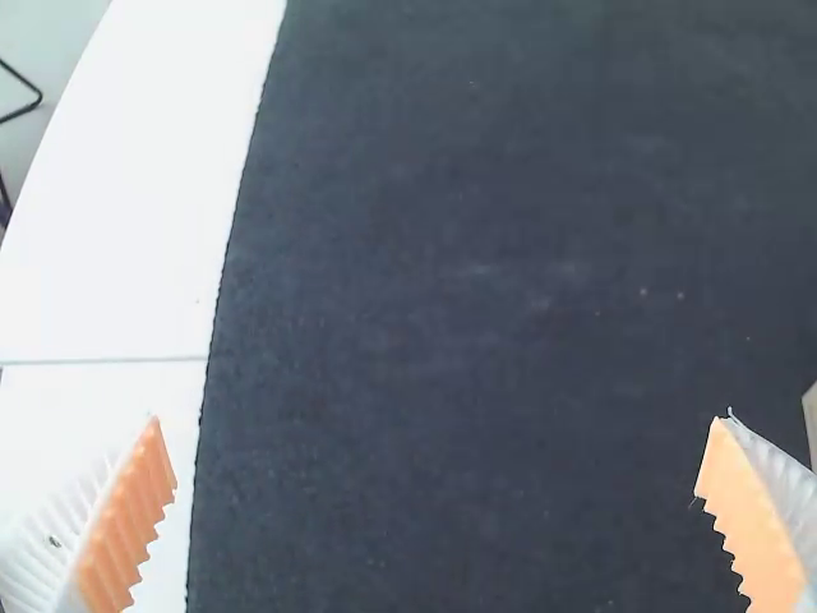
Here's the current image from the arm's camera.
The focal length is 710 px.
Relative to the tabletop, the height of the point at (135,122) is 0.0 in.
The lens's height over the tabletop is 16.0 in.
